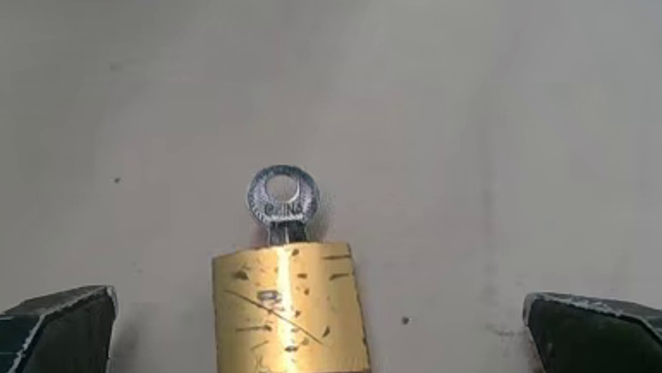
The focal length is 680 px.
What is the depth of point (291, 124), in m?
0.126
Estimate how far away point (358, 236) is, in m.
0.113
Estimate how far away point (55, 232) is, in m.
0.116
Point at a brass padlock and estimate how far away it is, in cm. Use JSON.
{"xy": [289, 325], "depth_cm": 9.9}
